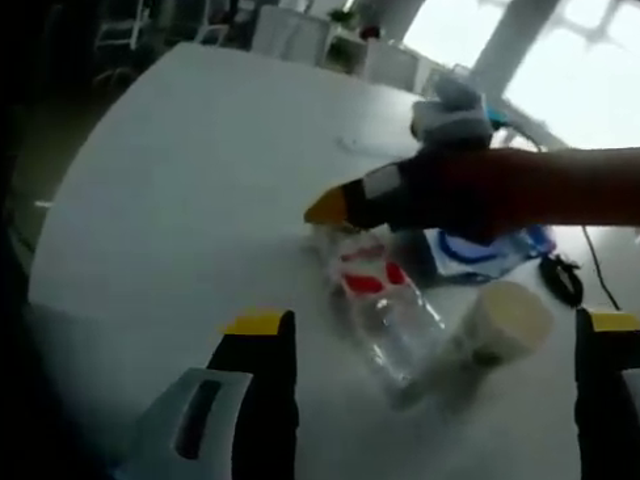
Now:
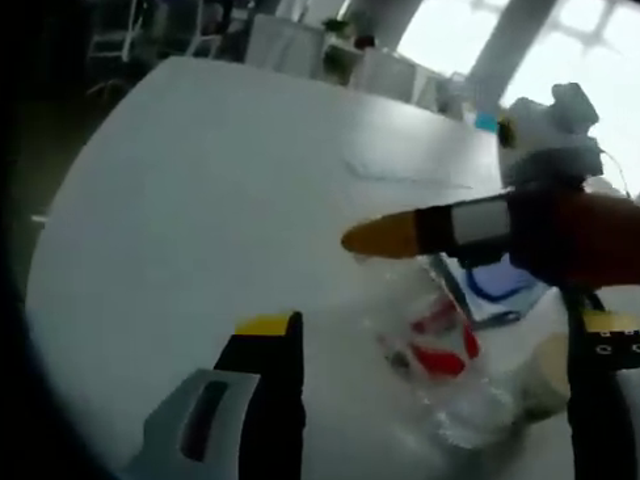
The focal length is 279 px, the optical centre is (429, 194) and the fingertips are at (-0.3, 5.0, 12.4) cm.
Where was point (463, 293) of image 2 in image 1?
[431, 252]
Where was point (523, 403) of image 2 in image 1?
[471, 345]
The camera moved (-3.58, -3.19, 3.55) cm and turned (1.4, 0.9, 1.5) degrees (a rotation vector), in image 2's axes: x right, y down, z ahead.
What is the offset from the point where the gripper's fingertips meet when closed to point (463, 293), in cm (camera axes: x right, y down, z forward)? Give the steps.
Match in image 1: (431, 252)
Lens distortion: too large to triangulate
Depth by eye ≈ 28.5 cm
Right of the camera ≈ 3.7 cm
Down from the camera ≈ 10.5 cm
From the fingertips = (right, down, depth) - fingertips = (3.7, 10.5, 28.5) - (-0.3, 5.0, 12.4) = (4.0, 5.5, 16.1) cm
Between the fingers? no
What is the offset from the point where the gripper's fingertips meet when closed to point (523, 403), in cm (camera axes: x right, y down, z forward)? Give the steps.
Match in image 1: (471, 345)
Lens distortion: too large to triangulate
Depth by eye ≈ 15.3 cm
Right of the camera ≈ 6.9 cm
Down from the camera ≈ 15.2 cm
From the fingertips = (right, down, depth) - fingertips = (6.9, 15.2, 15.3) - (-0.3, 5.0, 12.4) = (7.2, 10.2, 2.9) cm
Between the fingers? no
